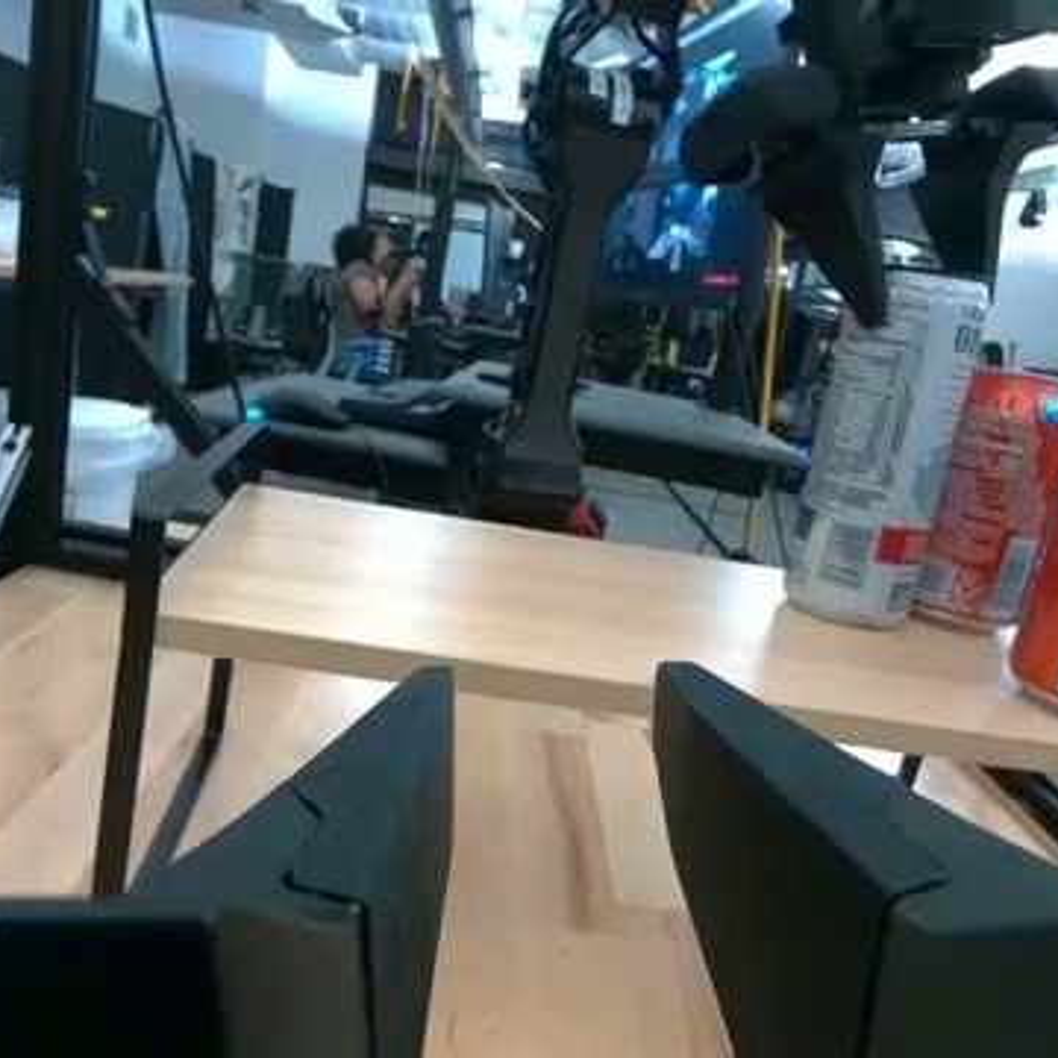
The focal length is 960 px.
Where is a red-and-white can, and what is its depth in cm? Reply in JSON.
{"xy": [1021, 424], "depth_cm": 38.6}
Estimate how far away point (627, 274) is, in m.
1.246
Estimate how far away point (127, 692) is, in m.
0.301
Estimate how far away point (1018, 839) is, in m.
0.569
